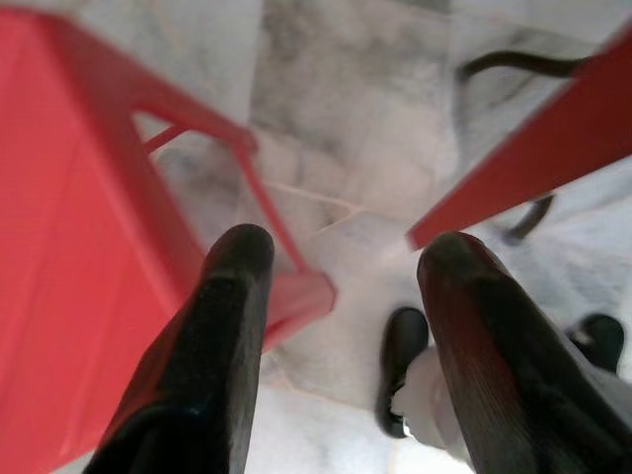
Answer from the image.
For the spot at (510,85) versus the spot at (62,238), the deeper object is the spot at (510,85).
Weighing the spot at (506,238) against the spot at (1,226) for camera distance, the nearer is the spot at (1,226).
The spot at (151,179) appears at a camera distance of 224mm.
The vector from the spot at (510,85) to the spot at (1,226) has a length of 671mm.
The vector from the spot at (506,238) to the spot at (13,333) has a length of 623mm.
